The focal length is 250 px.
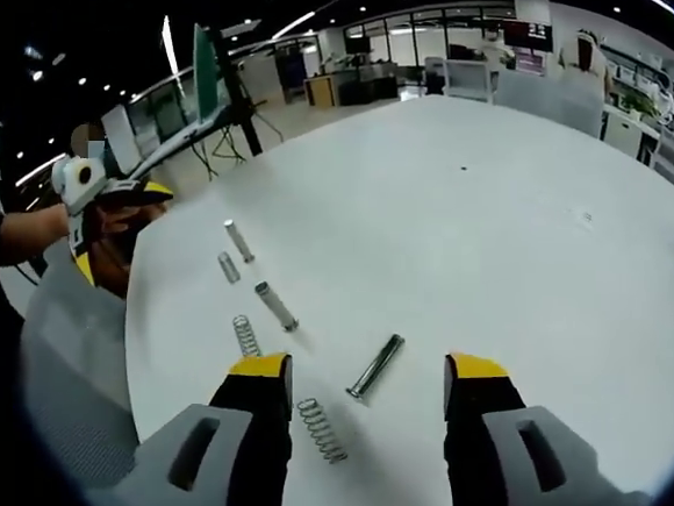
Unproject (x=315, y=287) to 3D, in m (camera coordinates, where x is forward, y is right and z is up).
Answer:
(0.244, -0.022, -0.035)

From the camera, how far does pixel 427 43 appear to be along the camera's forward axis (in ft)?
12.573

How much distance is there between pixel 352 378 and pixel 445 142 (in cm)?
47.4

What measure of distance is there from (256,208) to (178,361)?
10.58 inches

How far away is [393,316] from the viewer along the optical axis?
201mm

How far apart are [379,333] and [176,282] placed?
297 millimetres

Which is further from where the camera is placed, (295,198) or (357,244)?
(295,198)

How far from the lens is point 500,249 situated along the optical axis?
0.219 m

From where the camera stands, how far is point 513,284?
0.187 meters

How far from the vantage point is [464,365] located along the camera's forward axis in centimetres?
8.1

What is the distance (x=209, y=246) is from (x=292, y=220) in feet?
0.463

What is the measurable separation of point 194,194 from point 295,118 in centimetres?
447.4

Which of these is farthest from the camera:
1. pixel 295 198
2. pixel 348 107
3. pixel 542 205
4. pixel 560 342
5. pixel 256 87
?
pixel 256 87

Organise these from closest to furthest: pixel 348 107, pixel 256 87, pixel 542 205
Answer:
pixel 542 205 → pixel 348 107 → pixel 256 87

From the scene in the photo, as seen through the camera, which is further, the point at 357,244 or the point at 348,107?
the point at 348,107

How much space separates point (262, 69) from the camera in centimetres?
451.7

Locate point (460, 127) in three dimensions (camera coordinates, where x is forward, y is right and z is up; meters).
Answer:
(0.503, 0.303, 0.316)

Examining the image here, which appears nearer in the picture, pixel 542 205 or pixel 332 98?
pixel 542 205

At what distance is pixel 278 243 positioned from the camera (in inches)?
12.21

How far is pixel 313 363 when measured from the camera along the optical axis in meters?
0.186

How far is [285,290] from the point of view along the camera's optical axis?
251mm

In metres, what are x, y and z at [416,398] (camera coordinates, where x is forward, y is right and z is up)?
(0.147, 0.054, -0.104)

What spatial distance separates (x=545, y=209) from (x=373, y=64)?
219.64 inches
